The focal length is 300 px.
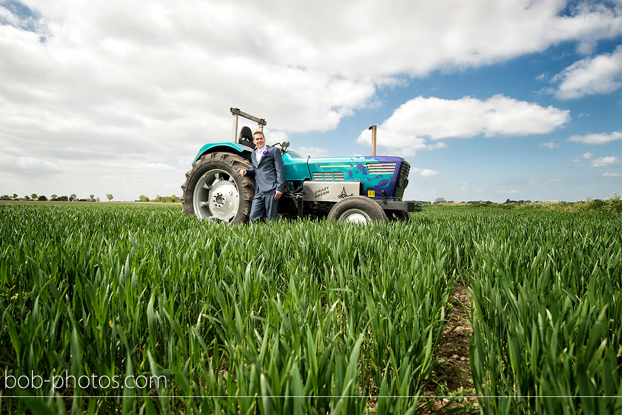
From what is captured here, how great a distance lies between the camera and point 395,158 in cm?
445

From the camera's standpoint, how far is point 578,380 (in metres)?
0.62

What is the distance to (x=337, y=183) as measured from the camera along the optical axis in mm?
4598

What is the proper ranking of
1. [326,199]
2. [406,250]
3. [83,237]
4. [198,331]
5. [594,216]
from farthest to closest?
[594,216] → [326,199] → [83,237] → [406,250] → [198,331]

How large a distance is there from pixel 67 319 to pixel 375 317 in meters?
1.13

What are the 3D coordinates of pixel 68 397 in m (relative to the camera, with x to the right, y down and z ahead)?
(-0.72, 0.56, 0.89)

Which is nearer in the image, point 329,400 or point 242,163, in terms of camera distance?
point 329,400

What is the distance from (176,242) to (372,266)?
1522mm

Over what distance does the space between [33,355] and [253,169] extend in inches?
157

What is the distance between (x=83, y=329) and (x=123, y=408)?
91cm

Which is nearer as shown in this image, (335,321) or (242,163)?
(335,321)

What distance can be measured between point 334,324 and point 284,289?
2.18 ft

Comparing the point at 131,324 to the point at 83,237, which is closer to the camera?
the point at 131,324

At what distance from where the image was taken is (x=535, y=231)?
339 centimetres

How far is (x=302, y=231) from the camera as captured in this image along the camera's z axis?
288cm

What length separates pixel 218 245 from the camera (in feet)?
8.18

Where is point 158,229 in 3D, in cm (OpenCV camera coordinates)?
(-187, 27, 368)

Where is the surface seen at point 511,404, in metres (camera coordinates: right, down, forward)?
(0.56, 0.55, 0.84)

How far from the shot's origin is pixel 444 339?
1.46 m

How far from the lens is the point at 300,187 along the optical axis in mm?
4918

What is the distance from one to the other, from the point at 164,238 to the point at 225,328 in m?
1.80

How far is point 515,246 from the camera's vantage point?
2535 mm

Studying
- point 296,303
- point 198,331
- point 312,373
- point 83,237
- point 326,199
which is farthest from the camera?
point 326,199
